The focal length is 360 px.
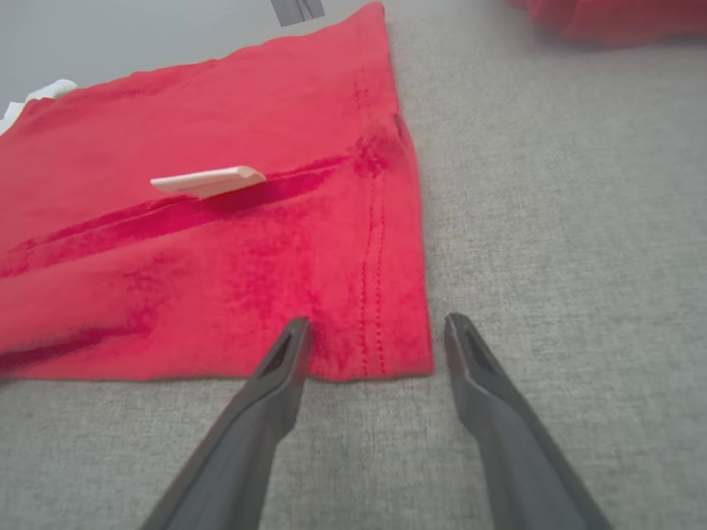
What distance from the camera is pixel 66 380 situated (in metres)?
0.141

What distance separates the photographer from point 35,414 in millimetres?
135

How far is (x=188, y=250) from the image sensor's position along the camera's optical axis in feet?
0.479

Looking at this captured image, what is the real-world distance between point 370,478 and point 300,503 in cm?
1.9

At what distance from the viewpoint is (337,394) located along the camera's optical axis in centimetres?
10.8

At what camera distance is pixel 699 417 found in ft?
0.254

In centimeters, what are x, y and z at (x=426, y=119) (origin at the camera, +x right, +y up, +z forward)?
(3.4, 6.7, 16.4)

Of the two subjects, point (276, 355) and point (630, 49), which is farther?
point (630, 49)

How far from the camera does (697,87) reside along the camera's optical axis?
0.131 metres

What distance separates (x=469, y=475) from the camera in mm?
88

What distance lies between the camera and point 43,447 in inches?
4.83

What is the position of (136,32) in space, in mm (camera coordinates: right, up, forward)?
(-329, 353, 551)

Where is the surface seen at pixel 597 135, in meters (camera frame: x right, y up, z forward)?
(0.093, 0.049, 0.131)

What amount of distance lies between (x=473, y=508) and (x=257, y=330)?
0.081 m

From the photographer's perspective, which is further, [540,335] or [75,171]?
[75,171]

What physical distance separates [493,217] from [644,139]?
6.4 centimetres

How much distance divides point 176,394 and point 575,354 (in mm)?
125

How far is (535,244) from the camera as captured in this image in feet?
0.372

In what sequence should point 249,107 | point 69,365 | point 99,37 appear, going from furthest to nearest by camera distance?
1. point 99,37
2. point 249,107
3. point 69,365

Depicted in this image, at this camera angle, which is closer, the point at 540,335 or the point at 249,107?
the point at 540,335

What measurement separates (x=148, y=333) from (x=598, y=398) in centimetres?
14.6

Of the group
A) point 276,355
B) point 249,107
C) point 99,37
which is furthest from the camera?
point 99,37

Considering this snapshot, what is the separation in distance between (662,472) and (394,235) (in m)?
0.092
